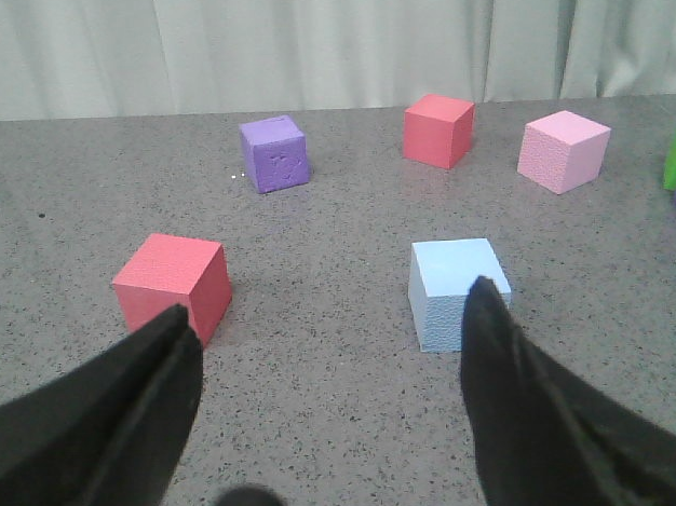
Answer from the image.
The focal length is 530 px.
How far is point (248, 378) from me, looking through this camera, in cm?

39.2 cm

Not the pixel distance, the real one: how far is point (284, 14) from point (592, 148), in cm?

40.9 cm

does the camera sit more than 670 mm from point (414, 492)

no

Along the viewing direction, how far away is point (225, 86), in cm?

73.5 cm

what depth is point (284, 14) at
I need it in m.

0.676 m

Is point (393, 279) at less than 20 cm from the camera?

no

